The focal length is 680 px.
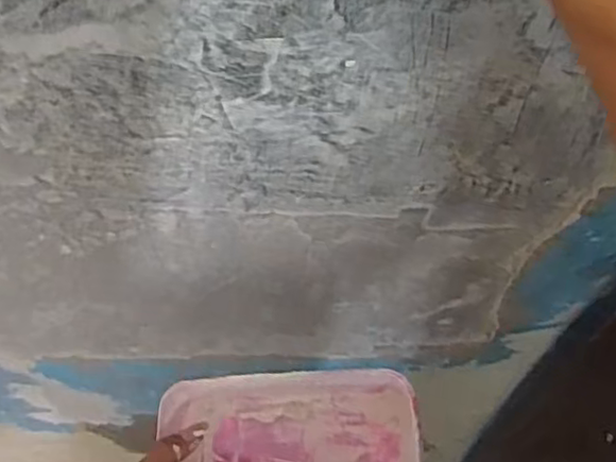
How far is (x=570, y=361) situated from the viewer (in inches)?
33.67

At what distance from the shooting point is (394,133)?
0.53m

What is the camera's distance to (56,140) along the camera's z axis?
0.50 metres

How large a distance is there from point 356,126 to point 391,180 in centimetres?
7.7

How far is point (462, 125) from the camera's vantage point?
0.52 m

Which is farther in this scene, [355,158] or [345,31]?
[355,158]

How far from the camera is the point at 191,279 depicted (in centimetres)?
70.6

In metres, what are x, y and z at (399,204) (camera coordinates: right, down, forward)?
(0.080, -0.024, 0.608)

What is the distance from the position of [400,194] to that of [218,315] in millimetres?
308

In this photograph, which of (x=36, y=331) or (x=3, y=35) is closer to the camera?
(x=3, y=35)

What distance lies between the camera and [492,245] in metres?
0.68

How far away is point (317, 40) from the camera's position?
439 millimetres

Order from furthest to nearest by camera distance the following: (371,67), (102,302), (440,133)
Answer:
1. (102,302)
2. (440,133)
3. (371,67)

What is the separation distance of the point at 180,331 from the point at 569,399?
48.0 cm

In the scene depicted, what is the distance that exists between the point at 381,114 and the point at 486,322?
42.1 centimetres

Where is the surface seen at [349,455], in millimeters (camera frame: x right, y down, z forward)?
(32, 172, 532)

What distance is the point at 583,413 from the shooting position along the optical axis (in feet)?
2.62

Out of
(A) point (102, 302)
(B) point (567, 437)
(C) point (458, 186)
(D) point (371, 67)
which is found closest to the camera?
(D) point (371, 67)

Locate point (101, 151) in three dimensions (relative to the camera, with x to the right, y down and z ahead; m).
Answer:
(-0.161, -0.062, 0.519)

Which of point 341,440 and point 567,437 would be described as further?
point 567,437

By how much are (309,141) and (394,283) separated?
0.858 ft

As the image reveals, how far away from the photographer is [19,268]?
66.4 centimetres

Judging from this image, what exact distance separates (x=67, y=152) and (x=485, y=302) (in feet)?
1.62
